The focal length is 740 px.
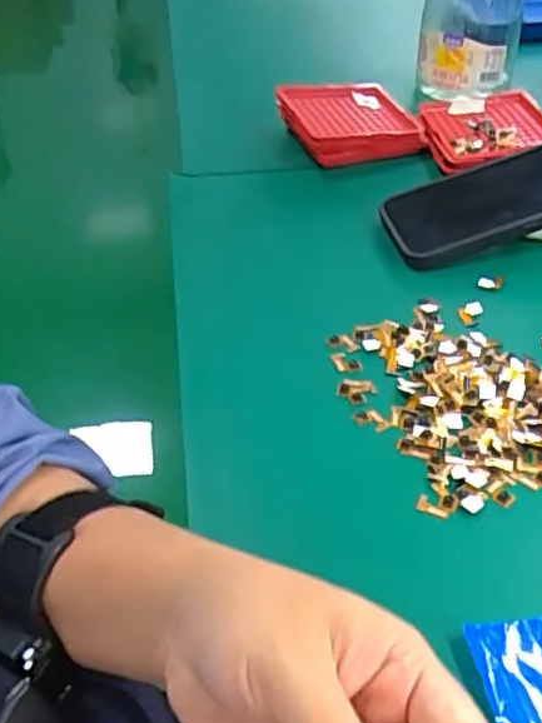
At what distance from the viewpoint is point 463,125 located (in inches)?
24.51

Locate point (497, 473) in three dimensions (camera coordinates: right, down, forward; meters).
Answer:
(0.114, 0.056, 0.363)

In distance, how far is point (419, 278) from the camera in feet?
1.617

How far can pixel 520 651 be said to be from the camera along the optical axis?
11.62 inches

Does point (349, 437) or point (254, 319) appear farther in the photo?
point (254, 319)

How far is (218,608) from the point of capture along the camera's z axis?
23.2 cm

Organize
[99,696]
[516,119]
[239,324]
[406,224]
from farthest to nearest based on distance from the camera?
[516,119], [406,224], [239,324], [99,696]

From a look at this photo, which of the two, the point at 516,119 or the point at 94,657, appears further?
the point at 516,119

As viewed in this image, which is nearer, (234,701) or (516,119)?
(234,701)

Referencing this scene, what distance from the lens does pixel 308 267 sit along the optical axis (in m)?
0.503

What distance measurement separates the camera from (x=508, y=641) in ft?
0.975

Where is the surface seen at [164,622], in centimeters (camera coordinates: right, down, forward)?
(-3.6, 8.9, 25.4)

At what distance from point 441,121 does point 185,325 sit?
326mm

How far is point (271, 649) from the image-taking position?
213mm

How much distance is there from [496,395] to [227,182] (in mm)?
289

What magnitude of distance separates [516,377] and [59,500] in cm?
24.9

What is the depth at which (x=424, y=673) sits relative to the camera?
8.58 inches

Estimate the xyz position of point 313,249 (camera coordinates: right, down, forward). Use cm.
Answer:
(3.0, -7.8, 51.8)

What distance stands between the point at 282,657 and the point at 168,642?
56mm

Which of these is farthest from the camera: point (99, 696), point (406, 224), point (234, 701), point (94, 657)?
point (406, 224)

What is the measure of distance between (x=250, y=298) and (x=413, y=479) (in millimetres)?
171

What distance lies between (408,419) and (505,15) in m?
0.524

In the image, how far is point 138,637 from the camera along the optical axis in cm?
26.2
